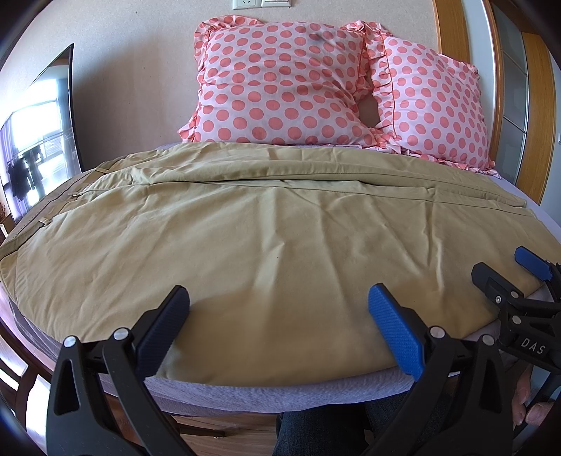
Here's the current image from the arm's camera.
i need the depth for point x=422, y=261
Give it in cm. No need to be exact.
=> 13
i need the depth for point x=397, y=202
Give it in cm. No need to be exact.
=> 21
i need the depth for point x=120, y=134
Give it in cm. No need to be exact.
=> 57
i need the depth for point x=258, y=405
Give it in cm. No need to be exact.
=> 8
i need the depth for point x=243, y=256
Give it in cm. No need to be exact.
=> 14
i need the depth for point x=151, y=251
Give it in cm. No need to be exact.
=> 14
